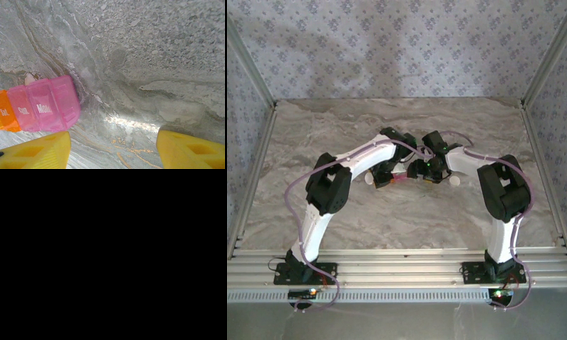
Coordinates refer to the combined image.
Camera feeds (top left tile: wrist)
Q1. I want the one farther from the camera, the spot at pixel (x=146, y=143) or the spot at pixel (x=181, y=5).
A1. The spot at pixel (x=146, y=143).

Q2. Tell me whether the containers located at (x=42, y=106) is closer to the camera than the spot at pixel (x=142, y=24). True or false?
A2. False.

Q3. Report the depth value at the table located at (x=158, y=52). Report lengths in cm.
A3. Approximately 7.9 cm.

